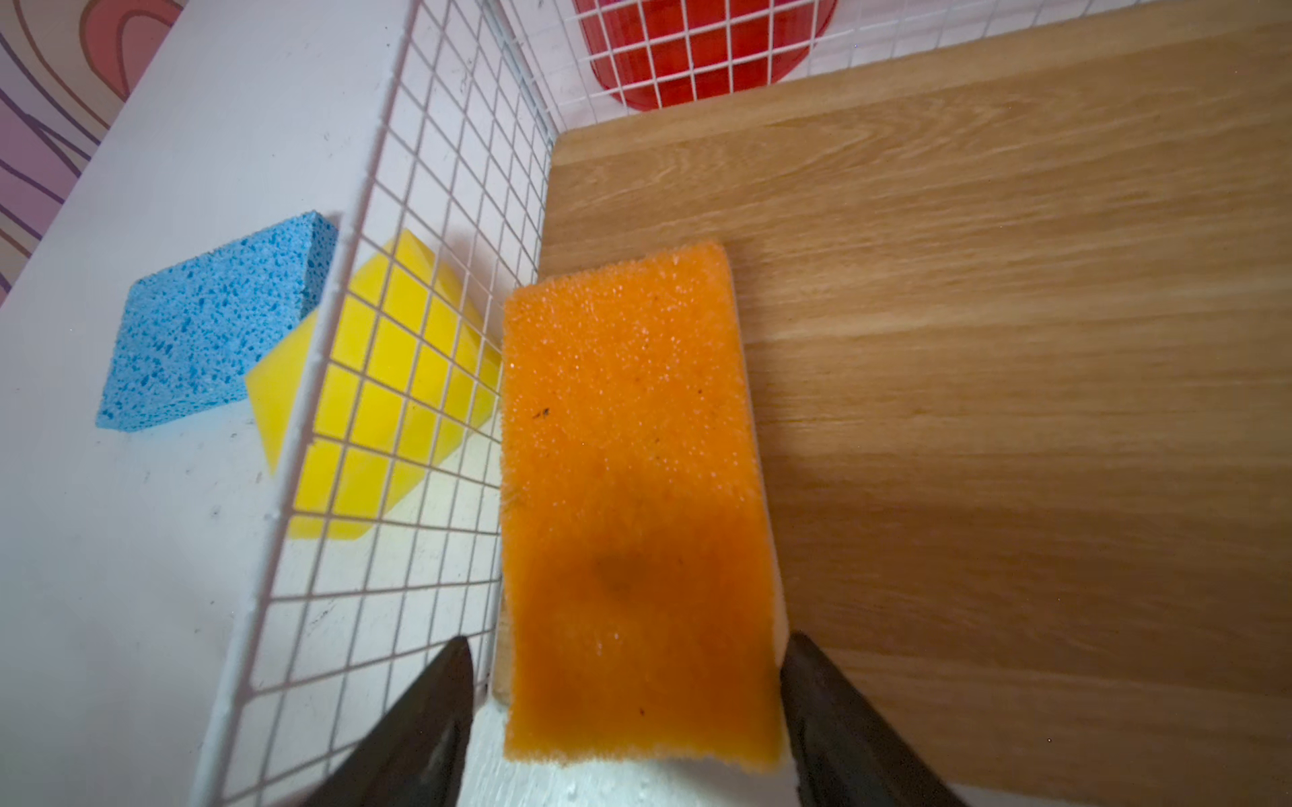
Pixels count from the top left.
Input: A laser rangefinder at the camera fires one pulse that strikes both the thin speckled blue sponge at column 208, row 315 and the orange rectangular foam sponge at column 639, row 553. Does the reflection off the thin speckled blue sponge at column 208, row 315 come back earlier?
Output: no
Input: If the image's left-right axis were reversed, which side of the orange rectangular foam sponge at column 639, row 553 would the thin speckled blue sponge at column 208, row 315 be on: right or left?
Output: right
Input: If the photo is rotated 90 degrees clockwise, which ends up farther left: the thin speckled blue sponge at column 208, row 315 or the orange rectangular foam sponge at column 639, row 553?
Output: the orange rectangular foam sponge
